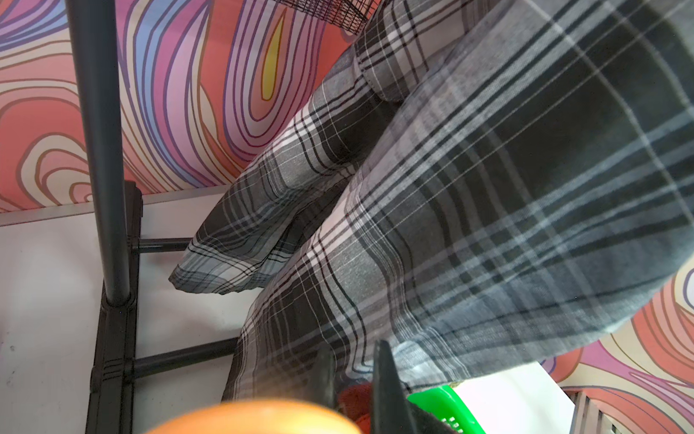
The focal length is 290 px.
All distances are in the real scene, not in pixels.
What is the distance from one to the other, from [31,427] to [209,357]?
15.8 centimetres

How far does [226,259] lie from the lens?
0.316m

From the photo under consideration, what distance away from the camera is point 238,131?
0.536m

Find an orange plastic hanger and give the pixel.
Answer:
[235,415]

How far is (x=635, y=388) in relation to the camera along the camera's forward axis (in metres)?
0.619

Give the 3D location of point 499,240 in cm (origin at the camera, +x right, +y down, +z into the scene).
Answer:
(6.1, 0.9, 12.0)

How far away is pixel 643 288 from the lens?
103mm

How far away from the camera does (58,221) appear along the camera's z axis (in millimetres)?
391

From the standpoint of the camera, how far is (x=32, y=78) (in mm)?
309

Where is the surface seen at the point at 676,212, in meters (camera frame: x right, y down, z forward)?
(0.102, -0.002, 0.093)

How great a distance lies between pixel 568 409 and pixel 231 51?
0.902m

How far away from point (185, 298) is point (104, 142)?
10.53 inches

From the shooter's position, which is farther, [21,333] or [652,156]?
[21,333]

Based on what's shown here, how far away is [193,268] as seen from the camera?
331mm

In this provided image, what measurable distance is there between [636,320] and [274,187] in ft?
2.438

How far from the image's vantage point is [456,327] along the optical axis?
143 millimetres

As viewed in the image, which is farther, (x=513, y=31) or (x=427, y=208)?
(x=427, y=208)

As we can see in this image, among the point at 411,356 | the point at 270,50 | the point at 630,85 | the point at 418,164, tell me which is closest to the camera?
the point at 630,85
